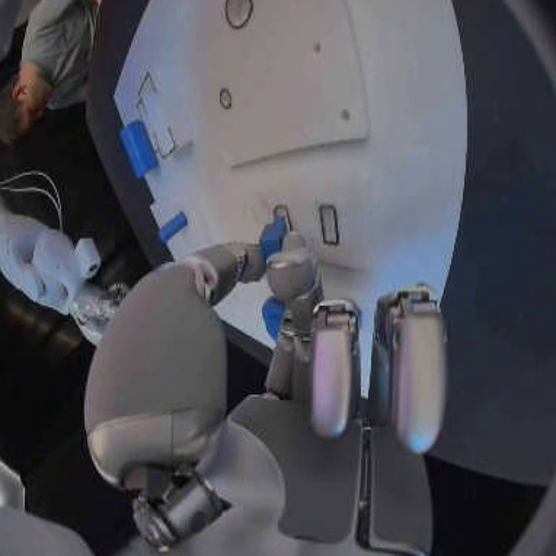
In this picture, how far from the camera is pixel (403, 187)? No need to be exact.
4 in
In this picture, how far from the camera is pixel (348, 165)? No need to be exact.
4 in
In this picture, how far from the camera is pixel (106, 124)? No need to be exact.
10 in
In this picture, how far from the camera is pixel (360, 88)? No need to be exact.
3 in
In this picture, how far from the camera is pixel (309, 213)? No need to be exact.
5 in
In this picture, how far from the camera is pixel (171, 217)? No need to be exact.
10 in
